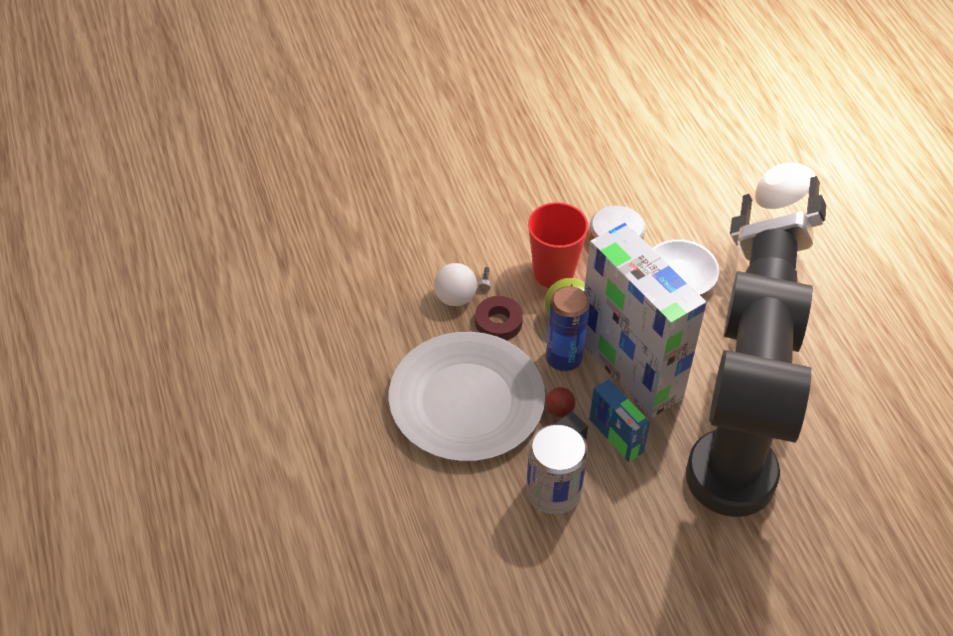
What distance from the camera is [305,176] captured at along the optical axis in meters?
2.10

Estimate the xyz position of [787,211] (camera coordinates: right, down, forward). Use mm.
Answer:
(490, -168, 2066)

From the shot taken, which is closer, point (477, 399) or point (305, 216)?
point (477, 399)

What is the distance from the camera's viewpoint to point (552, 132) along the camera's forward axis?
7.112 feet

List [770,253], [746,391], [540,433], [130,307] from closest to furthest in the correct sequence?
[746,391] < [540,433] < [770,253] < [130,307]

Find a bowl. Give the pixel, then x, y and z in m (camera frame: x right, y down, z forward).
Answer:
(783, 186), at (0.450, -0.192, 1.921)

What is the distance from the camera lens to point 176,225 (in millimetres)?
2033

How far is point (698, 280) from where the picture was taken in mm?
1971

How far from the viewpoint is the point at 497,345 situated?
6.162ft

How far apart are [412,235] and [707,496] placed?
2.042ft

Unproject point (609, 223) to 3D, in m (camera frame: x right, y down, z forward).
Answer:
(0.202, -0.144, 1.999)

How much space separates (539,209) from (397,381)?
329 millimetres

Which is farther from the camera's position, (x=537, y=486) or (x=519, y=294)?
(x=519, y=294)

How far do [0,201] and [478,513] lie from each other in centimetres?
93.0

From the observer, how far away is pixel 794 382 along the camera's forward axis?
1.51 m

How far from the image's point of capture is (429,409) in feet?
5.98

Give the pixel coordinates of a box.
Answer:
(618, 420)

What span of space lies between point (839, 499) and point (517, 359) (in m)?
0.48

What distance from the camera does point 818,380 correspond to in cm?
186.6
